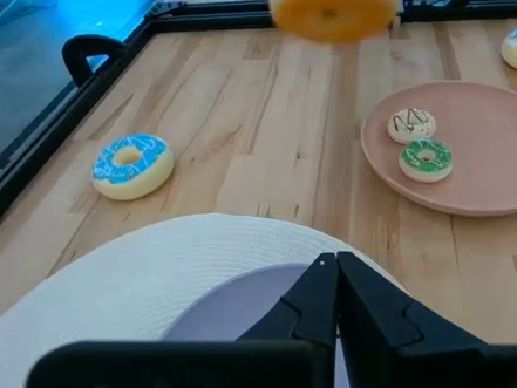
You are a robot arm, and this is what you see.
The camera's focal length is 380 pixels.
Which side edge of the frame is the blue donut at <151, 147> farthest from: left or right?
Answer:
Right.
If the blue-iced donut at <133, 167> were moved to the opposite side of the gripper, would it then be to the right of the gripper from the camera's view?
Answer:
Yes.
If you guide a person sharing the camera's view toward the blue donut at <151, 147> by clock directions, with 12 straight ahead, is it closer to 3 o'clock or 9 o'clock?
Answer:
9 o'clock.
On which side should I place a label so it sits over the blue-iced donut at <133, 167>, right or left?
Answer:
Left.
